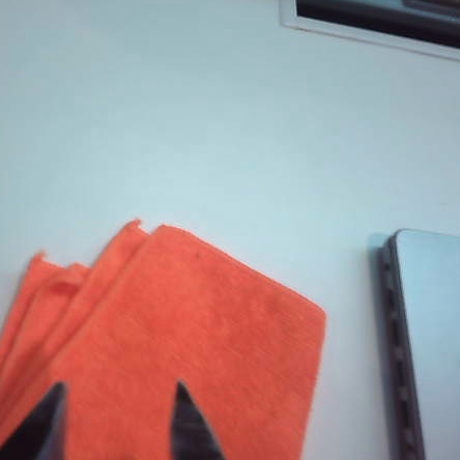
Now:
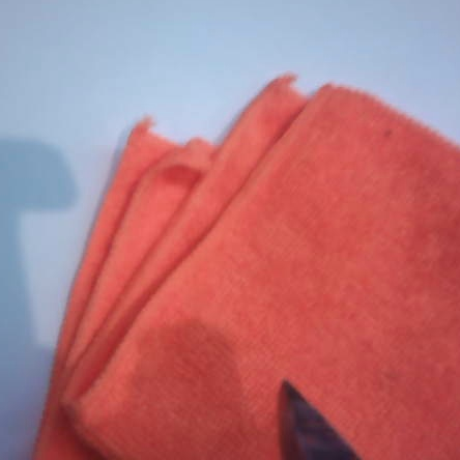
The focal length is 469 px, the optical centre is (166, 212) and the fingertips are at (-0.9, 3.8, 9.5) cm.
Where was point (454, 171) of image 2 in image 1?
[237, 278]
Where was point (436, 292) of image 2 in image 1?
[226, 358]
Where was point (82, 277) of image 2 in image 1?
out of view
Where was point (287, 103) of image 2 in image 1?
[135, 238]
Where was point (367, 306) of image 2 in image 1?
[183, 370]
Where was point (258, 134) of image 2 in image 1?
[116, 259]
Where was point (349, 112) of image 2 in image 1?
[173, 243]
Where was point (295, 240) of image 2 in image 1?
[138, 329]
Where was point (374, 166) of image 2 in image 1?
[188, 277]
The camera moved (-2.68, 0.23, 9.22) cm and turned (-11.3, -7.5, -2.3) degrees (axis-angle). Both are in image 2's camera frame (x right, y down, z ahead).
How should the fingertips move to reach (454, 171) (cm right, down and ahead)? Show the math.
In image 1: (237, 278)
Lens distortion: small
Corrected for the turn = (237, 278) rotated by (11.3, 7.5, 2.3) degrees = (300, 190)
Shift in x = 300 - 454 = -154 px
Pixels from centre = 300 - 166 = 134 px
Depth = (focal length × move right - pixels from centre × move ahead) / shift = (469 × (-2.68) - 134 × 9.22) / (-154) = (-1256.92 - 1235.48) / (-154) = -2492.4 / (-154) = 16.2 cm
Right of the camera = (x - centre x) × depth / focal length = (454 - 166) × 16.2 / 469 = 9.9 cm
Down from the camera = (y - centre y) × depth / focal length = (171 - 212) × 16.2 / 469 = -1.4 cm
From the fingertips = (right, down, depth) - fingertips = (9.9, -1.4, 16.2) - (-0.9, 3.8, 9.5) = (10.8, -5.2, 6.7) cm
Between the fingers? no
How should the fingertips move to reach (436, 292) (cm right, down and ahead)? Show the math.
In image 1: (226, 358)
Lens distortion: small
Corrected for the turn = (226, 358) rotated by (11.3, 7.5, 2.3) degrees = (282, 267)
Shift in x = 282 - 436 = -154 px
Pixels from centre = 282 - 166 = 116 px
Depth = (focal length × move right - pixels from centre × move ahead) / shift = (469 × (-2.68) - 116 × 9.22) / (-154) = (-1256.92 - 1069.52) / (-154) = -2326.44 / (-154) = 15.1 cm
Right of the camera = (x - centre x) × depth / focal length = (436 - 166) × 15.1 / 469 = 8.7 cm
Down from the camera = (y - centre y) × depth / focal length = (292 - 212) × 15.1 / 469 = 2.6 cm
From the fingertips = (right, down, depth) - fingertips = (8.7, 2.6, 15.1) - (-0.9, 3.8, 9.5) = (9.6, -1.2, 5.6) cm
Between the fingers? no
